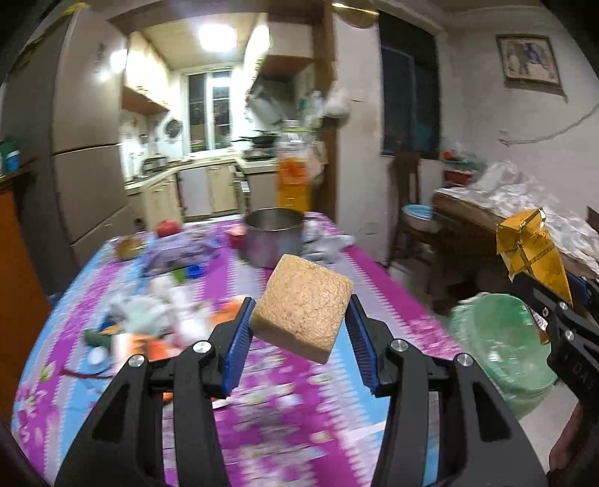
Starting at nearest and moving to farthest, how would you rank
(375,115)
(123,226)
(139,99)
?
1. (123,226)
2. (375,115)
3. (139,99)

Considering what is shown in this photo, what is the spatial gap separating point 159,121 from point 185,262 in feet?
10.892

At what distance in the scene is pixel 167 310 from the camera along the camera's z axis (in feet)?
0.946

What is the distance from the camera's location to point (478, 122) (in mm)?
1365

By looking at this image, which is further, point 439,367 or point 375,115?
point 375,115

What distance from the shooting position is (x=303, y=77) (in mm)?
1627

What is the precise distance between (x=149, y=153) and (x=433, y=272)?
3.624 meters

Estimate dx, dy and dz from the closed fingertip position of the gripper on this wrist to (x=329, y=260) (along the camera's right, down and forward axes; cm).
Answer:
(5.9, -0.8, 35.4)

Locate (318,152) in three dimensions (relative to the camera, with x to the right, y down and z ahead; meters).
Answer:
(0.110, -0.641, 1.458)

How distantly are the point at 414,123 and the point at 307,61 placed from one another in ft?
3.368

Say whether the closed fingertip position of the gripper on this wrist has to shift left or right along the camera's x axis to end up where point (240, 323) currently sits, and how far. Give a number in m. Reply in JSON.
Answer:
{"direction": "left", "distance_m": 0.026}

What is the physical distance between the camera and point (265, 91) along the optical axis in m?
1.839

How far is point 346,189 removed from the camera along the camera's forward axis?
5.021ft

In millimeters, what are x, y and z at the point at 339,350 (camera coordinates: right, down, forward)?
(51, 140, 290)

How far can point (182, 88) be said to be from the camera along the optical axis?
248.2 centimetres

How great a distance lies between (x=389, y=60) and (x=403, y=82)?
0.226 m

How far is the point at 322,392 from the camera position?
23.0 centimetres

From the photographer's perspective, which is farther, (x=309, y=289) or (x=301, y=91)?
(x=301, y=91)

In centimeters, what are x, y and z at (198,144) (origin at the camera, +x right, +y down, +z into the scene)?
(-157.7, -157.7, 301.8)

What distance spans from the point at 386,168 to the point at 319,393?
1.664m

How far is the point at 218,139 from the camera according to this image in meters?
3.095

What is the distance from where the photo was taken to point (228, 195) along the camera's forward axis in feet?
9.574

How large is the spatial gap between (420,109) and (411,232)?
3.732ft

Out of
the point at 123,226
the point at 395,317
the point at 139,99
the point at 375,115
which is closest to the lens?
the point at 395,317

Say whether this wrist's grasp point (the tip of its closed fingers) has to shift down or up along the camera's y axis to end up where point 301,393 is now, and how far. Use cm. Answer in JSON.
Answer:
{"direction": "down", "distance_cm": 13.5}

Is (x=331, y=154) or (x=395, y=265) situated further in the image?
(x=395, y=265)

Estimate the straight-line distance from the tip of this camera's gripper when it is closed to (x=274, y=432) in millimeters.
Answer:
169
